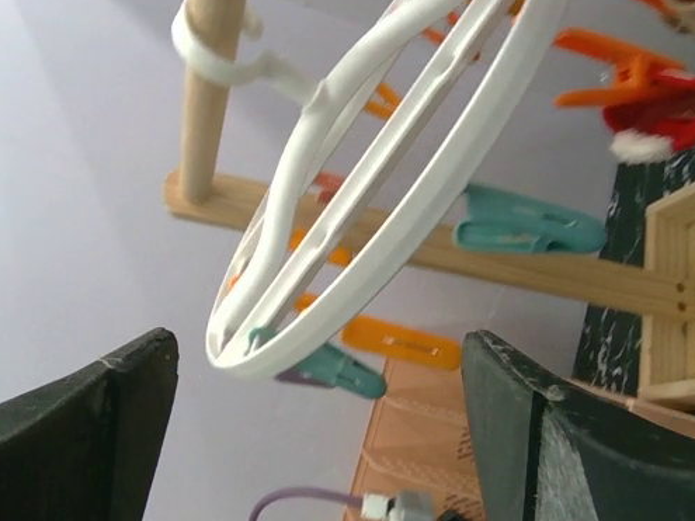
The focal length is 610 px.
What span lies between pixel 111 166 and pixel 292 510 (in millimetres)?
508

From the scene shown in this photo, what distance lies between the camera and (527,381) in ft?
0.337

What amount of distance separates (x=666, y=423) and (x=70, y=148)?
2.463 ft

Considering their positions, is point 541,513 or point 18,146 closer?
point 541,513

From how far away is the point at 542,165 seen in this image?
90.0 centimetres

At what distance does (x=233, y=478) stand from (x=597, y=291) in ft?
1.662

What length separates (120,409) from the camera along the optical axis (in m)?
0.110

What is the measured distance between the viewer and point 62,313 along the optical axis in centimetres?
75.9

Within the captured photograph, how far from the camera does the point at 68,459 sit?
0.090 meters

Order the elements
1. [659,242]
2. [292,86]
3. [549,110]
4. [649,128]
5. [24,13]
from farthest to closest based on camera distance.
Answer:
1. [549,110]
2. [24,13]
3. [659,242]
4. [292,86]
5. [649,128]

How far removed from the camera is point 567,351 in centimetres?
89.1

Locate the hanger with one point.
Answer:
(413,207)

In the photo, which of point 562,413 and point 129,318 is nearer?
point 562,413

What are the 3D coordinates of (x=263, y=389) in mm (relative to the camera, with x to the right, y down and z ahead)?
(-111, 171, 804)

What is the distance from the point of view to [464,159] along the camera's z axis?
0.789ft

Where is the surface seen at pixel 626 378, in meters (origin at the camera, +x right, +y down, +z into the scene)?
(0.349, 0.147, 0.755)

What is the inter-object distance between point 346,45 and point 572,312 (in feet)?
1.661

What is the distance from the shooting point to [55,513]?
85 millimetres
